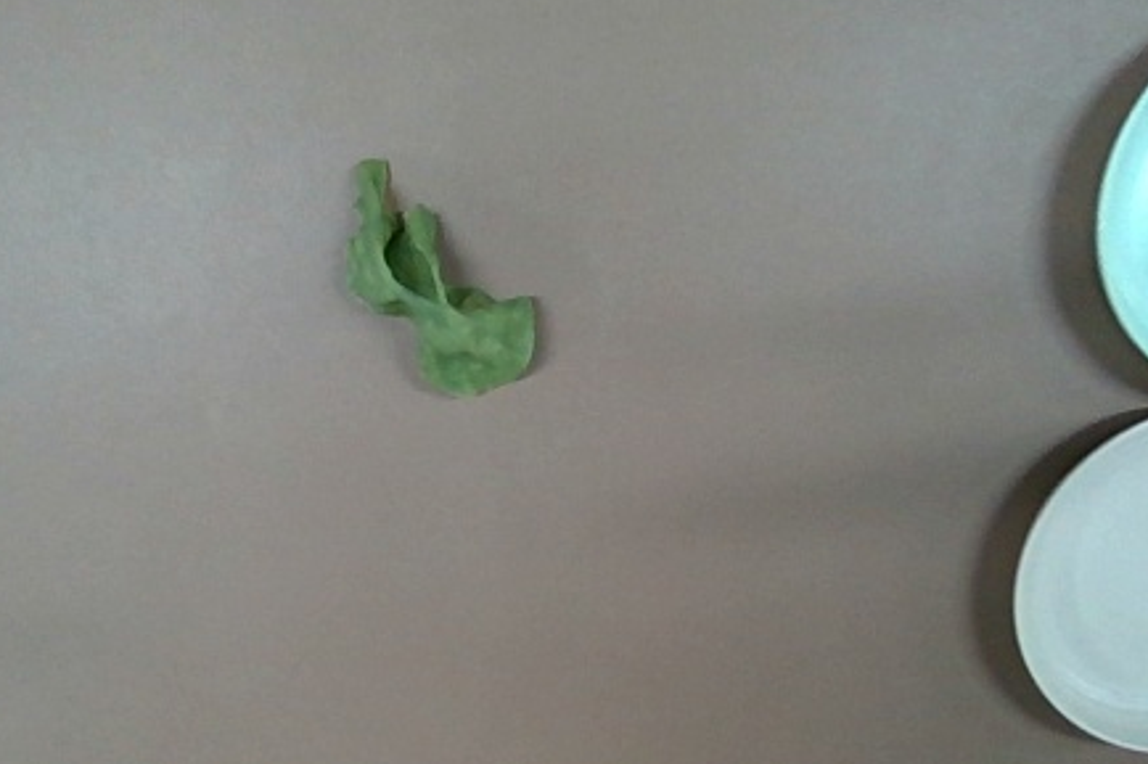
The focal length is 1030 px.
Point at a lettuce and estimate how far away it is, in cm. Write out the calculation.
Pixel: (435, 318)
Edge pixels: (354, 222), (520, 378)
Size in pixels = sqrt((520 - 354)^2 + (378 - 222)^2) = 228 px
True size: about 11.4 cm
Depth = focal length * true size / size in pixels = 1030 * 11.4 / 228 = 51.5 cm
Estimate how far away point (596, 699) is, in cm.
59.2
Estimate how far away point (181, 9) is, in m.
0.506
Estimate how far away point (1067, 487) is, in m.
0.532
